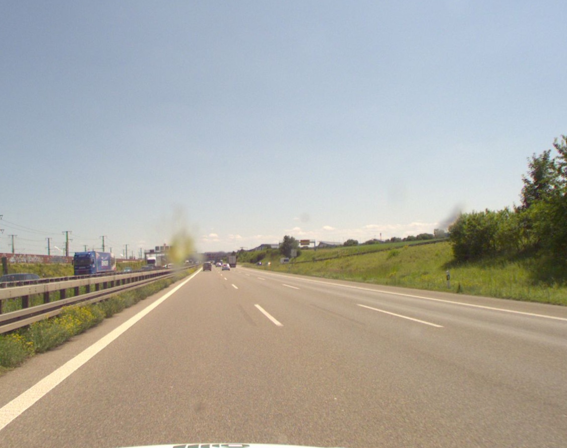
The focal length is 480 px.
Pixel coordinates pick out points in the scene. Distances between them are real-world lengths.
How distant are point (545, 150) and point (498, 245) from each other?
8.57m

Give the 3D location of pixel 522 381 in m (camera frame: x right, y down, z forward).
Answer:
(2.89, 1.97, 6.46)

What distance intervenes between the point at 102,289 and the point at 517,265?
2744 cm

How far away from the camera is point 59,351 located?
7939mm

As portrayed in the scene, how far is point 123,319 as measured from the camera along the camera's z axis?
12833 millimetres

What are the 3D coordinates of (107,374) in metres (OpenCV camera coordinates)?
(-2.47, 2.07, 6.24)

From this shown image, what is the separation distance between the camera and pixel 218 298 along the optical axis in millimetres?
21057

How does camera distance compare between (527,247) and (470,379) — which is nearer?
(470,379)

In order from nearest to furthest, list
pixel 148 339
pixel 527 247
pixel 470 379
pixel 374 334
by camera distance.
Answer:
pixel 470 379, pixel 148 339, pixel 374 334, pixel 527 247

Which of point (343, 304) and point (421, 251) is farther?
point (421, 251)

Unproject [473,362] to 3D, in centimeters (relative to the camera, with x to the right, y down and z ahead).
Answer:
(271, 205, 754)

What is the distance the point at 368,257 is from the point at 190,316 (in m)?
57.2

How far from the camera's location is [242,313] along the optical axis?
14.7m

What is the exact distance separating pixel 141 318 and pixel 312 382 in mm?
8306

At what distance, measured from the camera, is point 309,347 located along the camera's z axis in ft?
28.3

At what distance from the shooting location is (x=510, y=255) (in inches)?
1526

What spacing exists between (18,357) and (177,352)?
2.57 metres

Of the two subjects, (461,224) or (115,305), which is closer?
(115,305)

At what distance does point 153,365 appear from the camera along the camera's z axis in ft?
22.8

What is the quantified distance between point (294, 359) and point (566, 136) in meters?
29.5

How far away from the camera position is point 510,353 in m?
8.41

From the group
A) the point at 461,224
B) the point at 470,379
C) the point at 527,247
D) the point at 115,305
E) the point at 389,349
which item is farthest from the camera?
the point at 461,224

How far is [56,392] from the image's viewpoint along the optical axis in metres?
5.30
